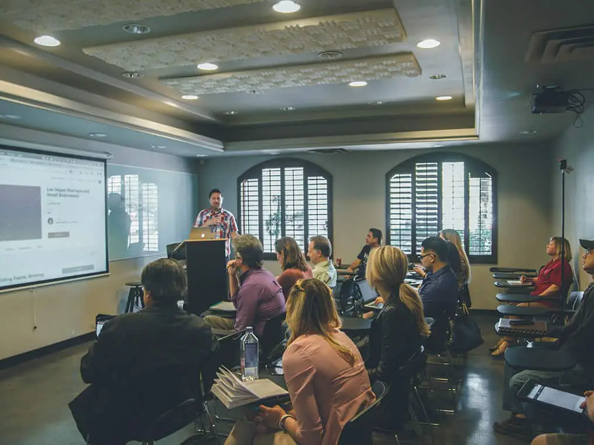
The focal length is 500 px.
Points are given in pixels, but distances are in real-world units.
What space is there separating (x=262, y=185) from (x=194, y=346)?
21.4 ft

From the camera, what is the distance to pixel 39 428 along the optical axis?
3.82 meters

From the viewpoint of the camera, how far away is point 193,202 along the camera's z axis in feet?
29.4

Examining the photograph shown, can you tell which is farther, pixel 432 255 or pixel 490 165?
pixel 490 165

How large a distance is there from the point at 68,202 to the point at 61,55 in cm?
226

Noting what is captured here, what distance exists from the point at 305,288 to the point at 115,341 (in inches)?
35.1

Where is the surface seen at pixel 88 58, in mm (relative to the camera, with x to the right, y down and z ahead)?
(-1825, -1434, 4460)

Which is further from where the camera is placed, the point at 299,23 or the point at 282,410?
the point at 299,23

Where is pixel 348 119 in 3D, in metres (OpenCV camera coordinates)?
(0.76, -1.52, 7.41)

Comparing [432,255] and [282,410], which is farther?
[432,255]

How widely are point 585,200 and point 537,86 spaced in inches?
68.3

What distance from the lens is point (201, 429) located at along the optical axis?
3.66 metres

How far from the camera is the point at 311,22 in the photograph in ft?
11.2

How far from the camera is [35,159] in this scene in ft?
18.8

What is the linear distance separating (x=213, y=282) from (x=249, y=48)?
8.56ft

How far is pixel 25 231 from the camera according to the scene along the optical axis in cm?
559

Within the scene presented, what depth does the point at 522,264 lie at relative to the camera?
296 inches

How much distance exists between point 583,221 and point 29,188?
231 inches

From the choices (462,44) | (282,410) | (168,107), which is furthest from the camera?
(168,107)

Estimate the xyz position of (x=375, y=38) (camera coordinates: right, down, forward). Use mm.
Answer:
(568, -1328, 3620)

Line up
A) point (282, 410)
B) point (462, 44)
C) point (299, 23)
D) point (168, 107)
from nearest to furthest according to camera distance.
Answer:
point (282, 410) < point (299, 23) < point (462, 44) < point (168, 107)

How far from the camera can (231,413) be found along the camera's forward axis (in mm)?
2918

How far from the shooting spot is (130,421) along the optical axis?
2374mm
